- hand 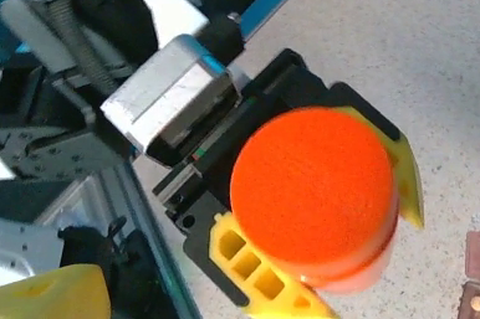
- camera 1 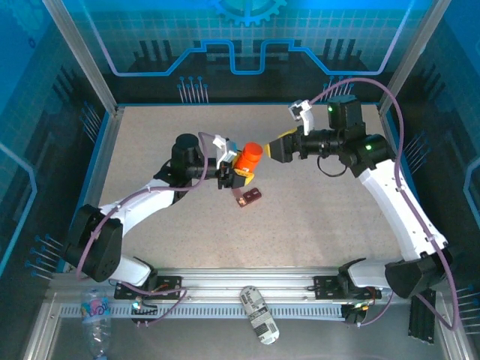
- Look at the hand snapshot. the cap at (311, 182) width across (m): 0.057
